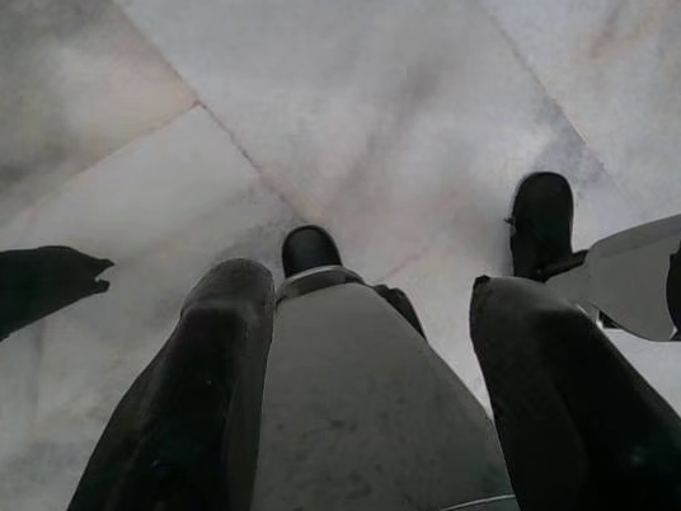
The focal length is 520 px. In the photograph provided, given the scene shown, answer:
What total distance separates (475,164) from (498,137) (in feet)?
0.137

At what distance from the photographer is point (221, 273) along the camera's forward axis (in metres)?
0.090

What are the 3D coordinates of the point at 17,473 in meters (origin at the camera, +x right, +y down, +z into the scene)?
(-0.418, 0.281, 0.657)

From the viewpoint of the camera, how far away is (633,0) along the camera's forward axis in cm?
60.1

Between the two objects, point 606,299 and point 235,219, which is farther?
point 235,219

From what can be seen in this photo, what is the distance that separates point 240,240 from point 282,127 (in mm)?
144

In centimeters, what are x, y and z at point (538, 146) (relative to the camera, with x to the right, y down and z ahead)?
(23.9, -13.1, 62.0)

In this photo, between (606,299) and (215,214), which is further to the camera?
(215,214)

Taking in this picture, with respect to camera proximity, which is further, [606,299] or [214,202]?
[214,202]

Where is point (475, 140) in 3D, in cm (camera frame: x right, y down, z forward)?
(16.2, -13.8, 61.5)

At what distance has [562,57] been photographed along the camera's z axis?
1.988ft

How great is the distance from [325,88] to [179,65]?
0.172 m

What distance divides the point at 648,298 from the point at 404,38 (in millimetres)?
392

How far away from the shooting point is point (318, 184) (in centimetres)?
61.3

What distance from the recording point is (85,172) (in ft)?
1.957

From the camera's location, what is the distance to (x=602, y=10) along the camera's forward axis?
1.970 ft

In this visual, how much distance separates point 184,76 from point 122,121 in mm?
90

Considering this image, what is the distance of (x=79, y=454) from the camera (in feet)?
2.152

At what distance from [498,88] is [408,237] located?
207mm

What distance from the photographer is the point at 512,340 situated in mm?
83

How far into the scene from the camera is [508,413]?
0.280 ft
